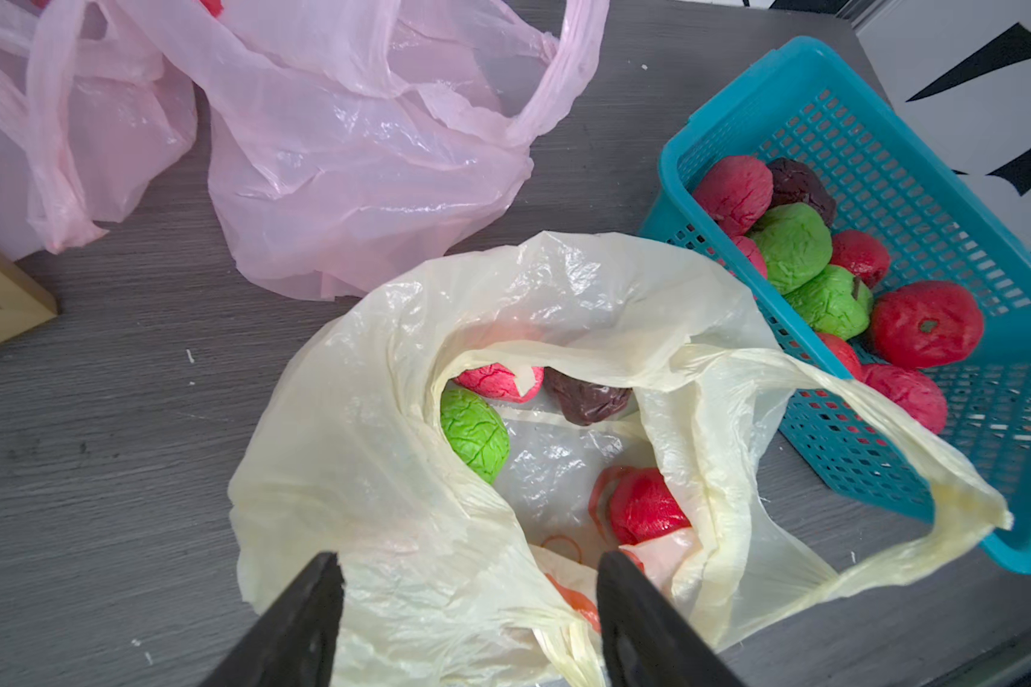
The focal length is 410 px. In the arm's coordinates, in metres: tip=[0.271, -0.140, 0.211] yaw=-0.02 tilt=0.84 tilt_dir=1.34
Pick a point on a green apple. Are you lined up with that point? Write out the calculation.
Green apple: pixel (473, 432)
Going straight down, the gripper lands at: (421, 551)
Offset right in the image ~ 0.037 m
Offset up in the image ~ 0.053 m
Image right, in the arm's axes = (cos(yaw), sin(yaw)) = (cos(-0.02), sin(-0.02)) = (1.000, -0.020)
Image up, in the arm's axes = (-sin(yaw), cos(yaw)) = (0.020, 1.000)
Move = offset right * image right + offset up * image up = 0.037 * (1.000, -0.020) + 0.053 * (0.020, 1.000) = (0.038, 0.052) m
New position = tip + move = (0.271, -0.140) + (0.038, 0.052) = (0.309, -0.088) m
Length of the move = sqrt(0.038**2 + 0.052**2) = 0.064 m
Lined up (within 0.02 m)? 0.064 >= 0.02, so no
